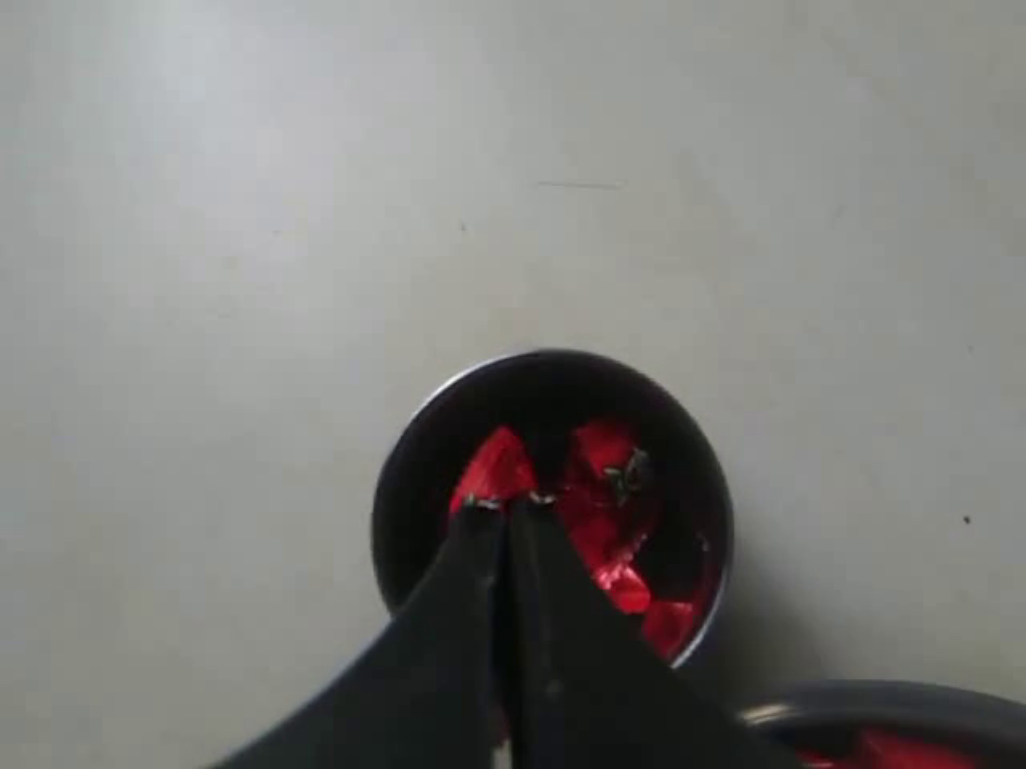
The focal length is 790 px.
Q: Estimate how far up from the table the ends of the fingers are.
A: To bring its tips level with the table, the hand must descend 10.1 cm.
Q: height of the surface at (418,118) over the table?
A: Measured up from the table, the surface at (418,118) is at 0.0 cm.
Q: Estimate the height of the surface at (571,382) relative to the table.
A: The surface at (571,382) is 6.5 cm above the table.
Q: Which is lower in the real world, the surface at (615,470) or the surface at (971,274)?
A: The one that's lower is the surface at (971,274).
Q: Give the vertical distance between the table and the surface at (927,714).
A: Measured up from the table, the surface at (927,714) is at 3.5 cm.
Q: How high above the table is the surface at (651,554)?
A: Measured up from the table, the surface at (651,554) is at 5.0 cm.
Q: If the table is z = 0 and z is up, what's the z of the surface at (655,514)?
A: The surface at (655,514) is 5.0 cm above the table.
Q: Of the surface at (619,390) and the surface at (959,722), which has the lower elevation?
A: Of the surface at (619,390) and the surface at (959,722), the surface at (959,722) is lower.
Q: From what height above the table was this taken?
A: The lens's height over the table is 22.5 cm.
